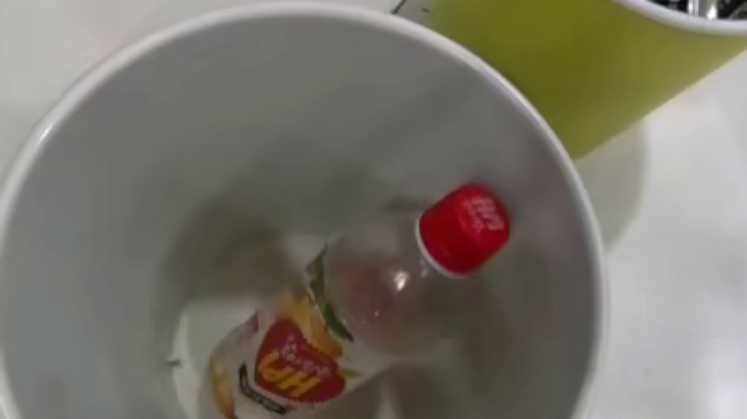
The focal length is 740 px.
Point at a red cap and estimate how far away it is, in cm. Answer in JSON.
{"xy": [463, 231], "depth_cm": 30.3}
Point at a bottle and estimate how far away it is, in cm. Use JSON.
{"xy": [369, 298], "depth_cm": 31.7}
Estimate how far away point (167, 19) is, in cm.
48.4
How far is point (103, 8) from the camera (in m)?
0.476
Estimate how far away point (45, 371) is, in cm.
27.5
